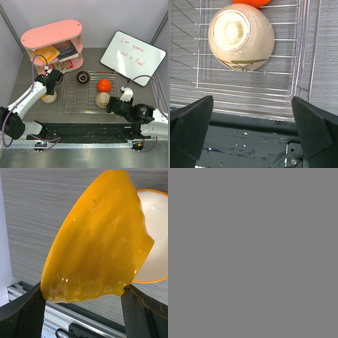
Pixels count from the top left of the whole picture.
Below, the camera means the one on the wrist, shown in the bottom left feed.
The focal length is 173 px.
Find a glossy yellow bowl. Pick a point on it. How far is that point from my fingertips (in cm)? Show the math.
Where the fingertips would meet: at (85, 284), depth ≈ 14.9 cm
Glossy yellow bowl: at (98, 236), depth ≈ 11.9 cm
Ahead = object depth − fingertip depth = 11.9 − 14.9 = -3.0 cm
Right of the fingertips ≈ 0.9 cm
Down from the fingertips ≈ -3.7 cm
Straight-line distance = √(ahead² + right² + down²) = √((-3.0)² + 0.9² + (-3.7)²) = 4.8 cm
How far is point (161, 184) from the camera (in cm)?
21.7
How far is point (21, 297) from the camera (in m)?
0.104
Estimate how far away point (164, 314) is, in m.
0.077
